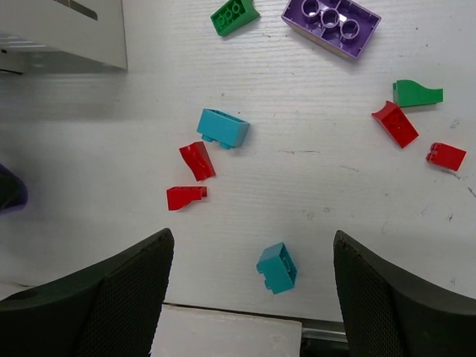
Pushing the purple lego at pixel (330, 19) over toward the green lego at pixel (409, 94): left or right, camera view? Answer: right
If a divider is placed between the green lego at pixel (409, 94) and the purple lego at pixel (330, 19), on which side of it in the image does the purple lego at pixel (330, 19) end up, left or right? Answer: left
